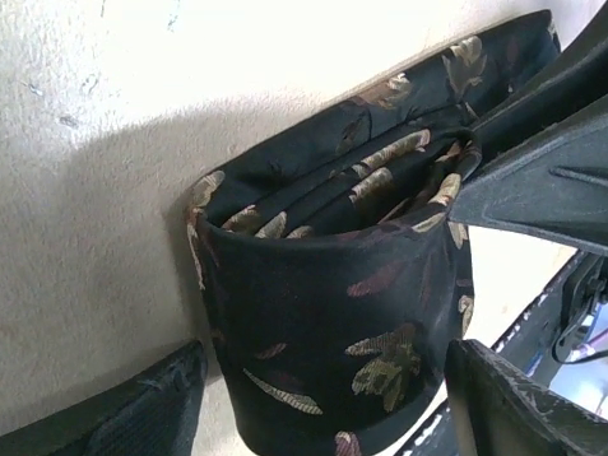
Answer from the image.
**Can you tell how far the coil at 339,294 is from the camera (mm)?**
It's roughly 121 mm from the lens.

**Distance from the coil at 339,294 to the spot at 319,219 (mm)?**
roughly 37 mm

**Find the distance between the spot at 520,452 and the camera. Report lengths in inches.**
About 3.5 in from the camera.

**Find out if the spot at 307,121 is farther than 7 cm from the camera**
yes

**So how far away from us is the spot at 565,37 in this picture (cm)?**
Around 28.0 cm.

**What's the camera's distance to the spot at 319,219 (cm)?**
That's 15.3 cm.

